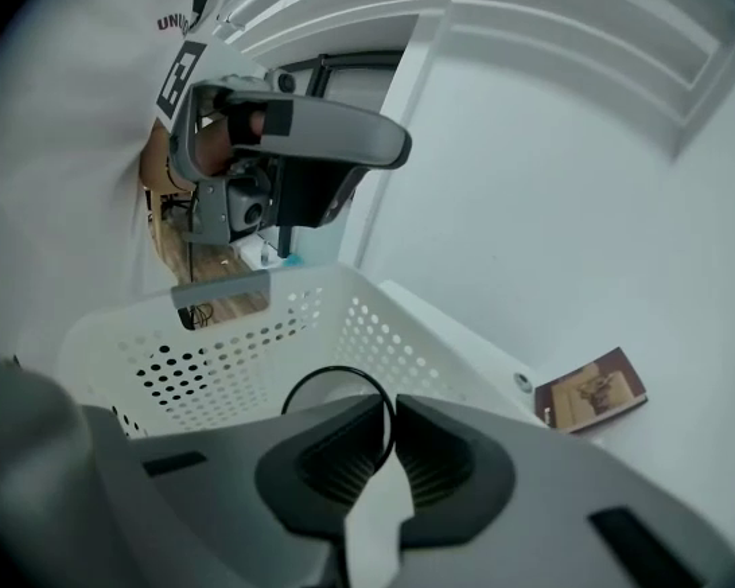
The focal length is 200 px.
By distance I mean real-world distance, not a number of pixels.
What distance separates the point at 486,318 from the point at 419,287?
268 mm

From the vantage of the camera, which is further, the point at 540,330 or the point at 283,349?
the point at 540,330

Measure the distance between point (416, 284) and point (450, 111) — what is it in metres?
0.599

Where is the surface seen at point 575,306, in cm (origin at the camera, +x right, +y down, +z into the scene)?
(61.2, 3.5, 42.4)

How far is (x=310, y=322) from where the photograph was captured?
24.1cm

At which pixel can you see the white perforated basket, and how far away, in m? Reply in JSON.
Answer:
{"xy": [226, 338], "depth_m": 0.178}

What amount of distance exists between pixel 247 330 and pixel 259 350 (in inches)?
1.30

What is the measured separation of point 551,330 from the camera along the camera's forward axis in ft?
1.605

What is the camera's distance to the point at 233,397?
21.1 cm

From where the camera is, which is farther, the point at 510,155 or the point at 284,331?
the point at 510,155

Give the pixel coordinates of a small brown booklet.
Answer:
[590,392]

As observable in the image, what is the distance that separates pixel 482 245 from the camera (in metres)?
0.558

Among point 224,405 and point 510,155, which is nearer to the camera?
point 224,405

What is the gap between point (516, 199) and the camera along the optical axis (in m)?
0.453

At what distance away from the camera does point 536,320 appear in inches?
20.30

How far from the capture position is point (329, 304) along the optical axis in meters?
0.247

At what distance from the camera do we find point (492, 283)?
578mm

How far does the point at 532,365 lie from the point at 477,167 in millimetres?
682

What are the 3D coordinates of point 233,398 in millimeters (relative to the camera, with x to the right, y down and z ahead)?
(-166, 126, 212)
